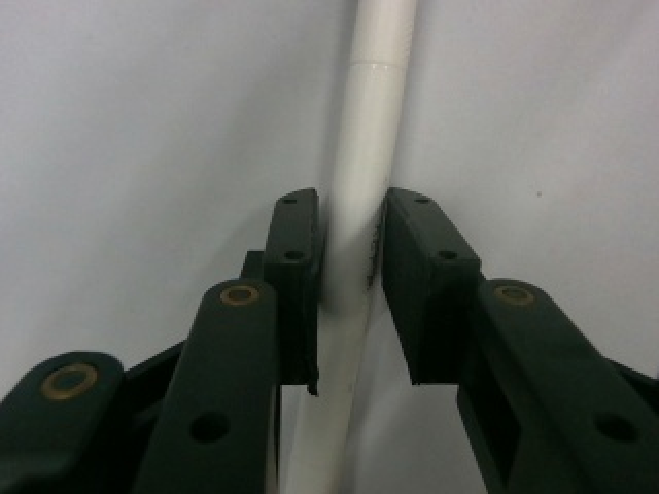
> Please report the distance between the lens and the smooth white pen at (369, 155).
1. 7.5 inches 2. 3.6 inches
2
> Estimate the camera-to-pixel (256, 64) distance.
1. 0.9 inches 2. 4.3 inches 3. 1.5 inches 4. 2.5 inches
2
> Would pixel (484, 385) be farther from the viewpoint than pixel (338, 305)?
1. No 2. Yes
1
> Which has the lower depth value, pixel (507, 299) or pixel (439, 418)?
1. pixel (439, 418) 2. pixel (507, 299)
2
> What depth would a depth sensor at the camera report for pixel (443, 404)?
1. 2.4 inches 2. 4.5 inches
2
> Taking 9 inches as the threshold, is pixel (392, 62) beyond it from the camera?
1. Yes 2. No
2
